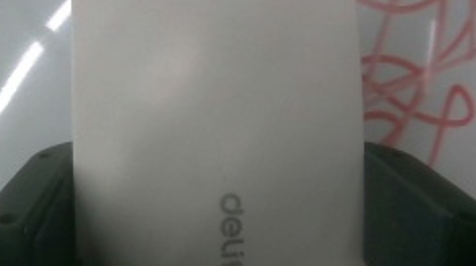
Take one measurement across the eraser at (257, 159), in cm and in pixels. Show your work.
Actual size ≈ 5.8 cm
Edges: (74, 159), (363, 159)
Size in the image = 363 - 74 = 289 px
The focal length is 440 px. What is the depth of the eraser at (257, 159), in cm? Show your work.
Depth = focal length × actual size / size in the image = 440 × 5.8 / 289 = 8.8 cm
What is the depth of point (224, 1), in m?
0.09
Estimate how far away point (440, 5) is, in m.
0.12
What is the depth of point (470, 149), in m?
0.13
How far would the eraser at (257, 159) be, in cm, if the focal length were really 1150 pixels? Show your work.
Depth = focal length × actual size / size in the image = 1150 × 5.8 / 289 = 23.1 cm
